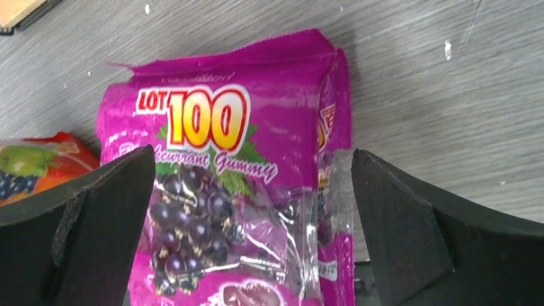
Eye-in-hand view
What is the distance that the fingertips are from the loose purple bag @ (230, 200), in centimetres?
2.3 centimetres.
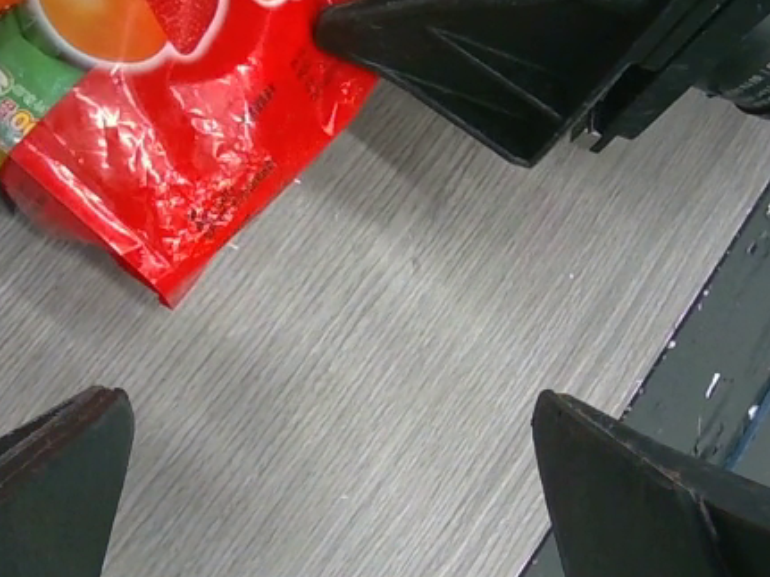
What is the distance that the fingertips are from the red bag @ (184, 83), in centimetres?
10.1 centimetres.
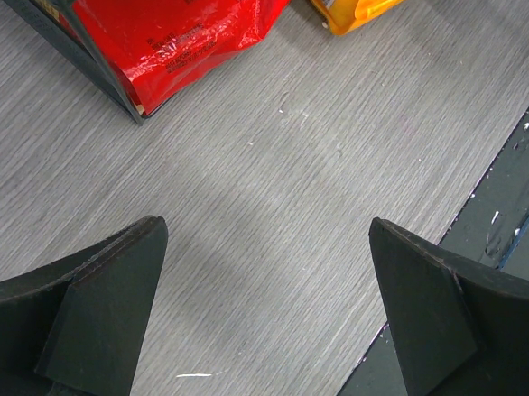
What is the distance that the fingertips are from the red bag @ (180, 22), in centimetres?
12.0 centimetres.
